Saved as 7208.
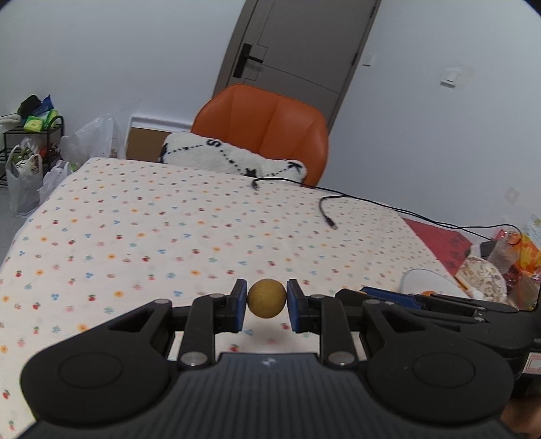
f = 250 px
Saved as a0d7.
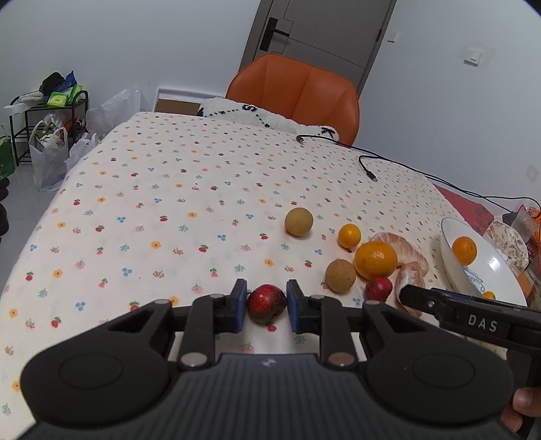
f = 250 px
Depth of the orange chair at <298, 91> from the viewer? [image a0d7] 32.8 inches
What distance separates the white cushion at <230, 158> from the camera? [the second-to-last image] 30.2 inches
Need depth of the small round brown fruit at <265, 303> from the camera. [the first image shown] 5.5 inches
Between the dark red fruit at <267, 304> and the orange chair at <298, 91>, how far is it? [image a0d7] 34.8 inches
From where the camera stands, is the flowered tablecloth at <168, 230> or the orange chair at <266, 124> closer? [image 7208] The flowered tablecloth
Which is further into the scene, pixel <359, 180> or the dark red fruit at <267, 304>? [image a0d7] Pixel <359, 180>
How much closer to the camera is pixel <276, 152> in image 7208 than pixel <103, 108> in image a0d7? 8.2 inches
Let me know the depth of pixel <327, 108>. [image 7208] 64.8 inches
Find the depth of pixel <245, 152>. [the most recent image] 13.8 inches
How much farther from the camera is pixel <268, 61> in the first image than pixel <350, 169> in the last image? 36.0 inches
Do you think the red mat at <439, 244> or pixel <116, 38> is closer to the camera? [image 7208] The red mat at <439, 244>
